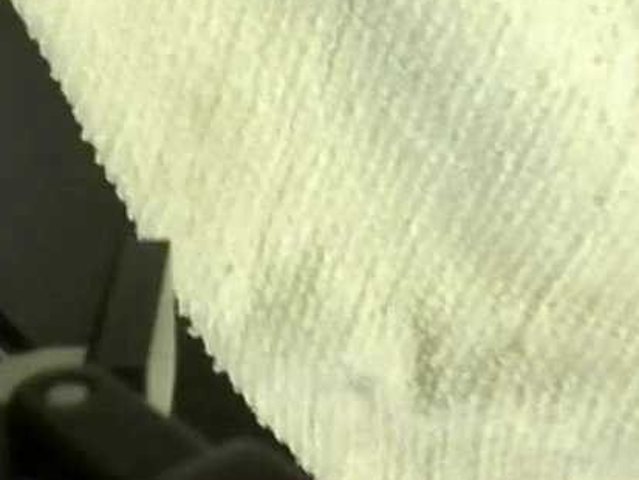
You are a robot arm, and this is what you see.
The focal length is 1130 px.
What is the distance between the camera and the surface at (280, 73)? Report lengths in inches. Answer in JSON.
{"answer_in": 10.3}
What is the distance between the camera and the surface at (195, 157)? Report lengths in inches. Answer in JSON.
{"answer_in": 10.7}
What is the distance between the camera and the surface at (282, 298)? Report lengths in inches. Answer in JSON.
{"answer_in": 11.3}
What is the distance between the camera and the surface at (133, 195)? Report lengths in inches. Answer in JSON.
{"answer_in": 10.8}
